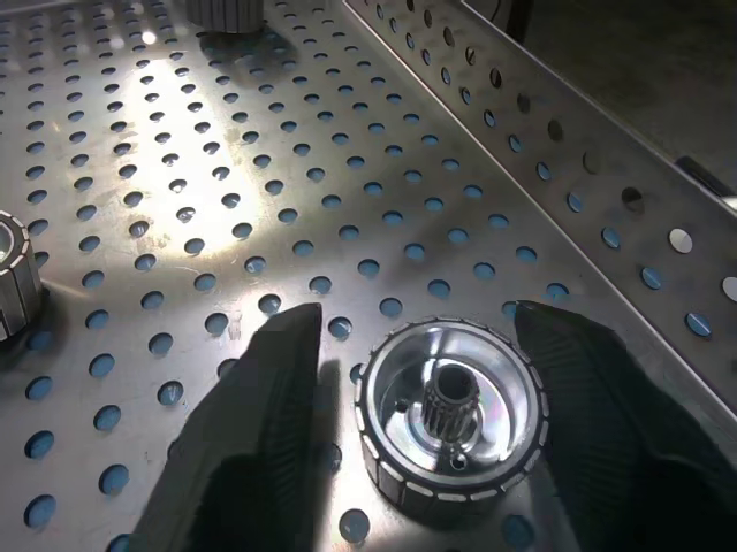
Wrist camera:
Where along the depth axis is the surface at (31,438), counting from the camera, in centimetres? Approximately 10.2 centimetres.
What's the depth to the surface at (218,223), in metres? Estimated at 0.141 metres.
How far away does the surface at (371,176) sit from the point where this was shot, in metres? Looks like 0.153 metres.
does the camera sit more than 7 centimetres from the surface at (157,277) Yes
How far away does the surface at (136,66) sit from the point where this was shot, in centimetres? Roughly 19.8 centimetres from the viewpoint.
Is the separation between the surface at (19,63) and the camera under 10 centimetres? No
